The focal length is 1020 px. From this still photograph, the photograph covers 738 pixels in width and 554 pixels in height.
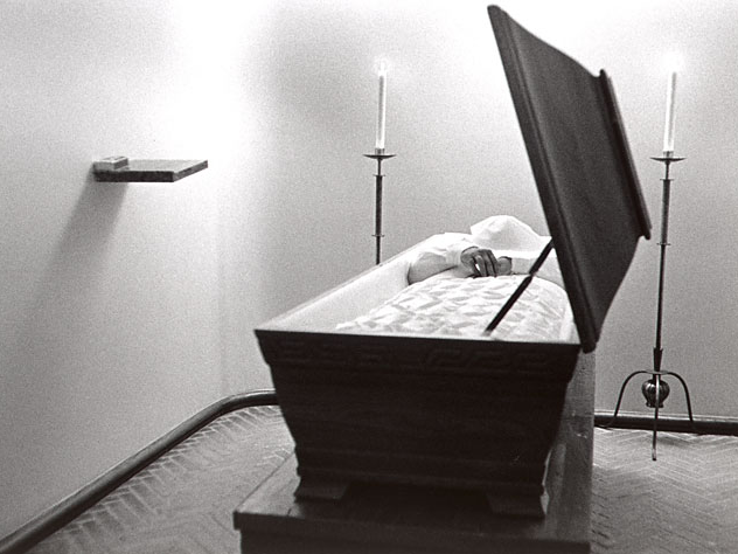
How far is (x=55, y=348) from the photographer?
374 cm

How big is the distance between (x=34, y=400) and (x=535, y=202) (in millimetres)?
2853

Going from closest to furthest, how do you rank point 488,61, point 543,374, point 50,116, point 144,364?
point 543,374, point 50,116, point 144,364, point 488,61

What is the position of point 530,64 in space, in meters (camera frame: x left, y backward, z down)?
(-0.33, -2.07, -0.43)

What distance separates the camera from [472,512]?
219 centimetres

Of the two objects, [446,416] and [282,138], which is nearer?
[446,416]

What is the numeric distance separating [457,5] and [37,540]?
132 inches

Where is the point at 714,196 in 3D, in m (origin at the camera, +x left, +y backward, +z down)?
(-1.76, -5.21, -0.41)

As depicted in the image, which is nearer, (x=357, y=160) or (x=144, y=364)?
(x=144, y=364)

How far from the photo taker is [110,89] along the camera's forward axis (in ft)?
13.5

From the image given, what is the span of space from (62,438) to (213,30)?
234 cm

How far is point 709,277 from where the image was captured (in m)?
5.26

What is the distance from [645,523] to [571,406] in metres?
1.01

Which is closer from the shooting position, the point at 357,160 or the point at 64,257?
the point at 64,257

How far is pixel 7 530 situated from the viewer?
3.44m

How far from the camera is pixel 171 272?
186 inches

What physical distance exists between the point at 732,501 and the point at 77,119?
3.01 m

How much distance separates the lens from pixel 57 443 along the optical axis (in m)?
3.77

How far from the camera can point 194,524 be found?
384 cm

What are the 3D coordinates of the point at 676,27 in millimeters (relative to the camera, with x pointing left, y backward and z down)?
(-1549, -5143, -1255)

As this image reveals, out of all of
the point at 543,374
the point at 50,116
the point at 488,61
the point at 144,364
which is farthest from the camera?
the point at 488,61

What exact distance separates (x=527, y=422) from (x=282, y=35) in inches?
147

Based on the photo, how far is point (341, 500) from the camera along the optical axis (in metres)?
2.26
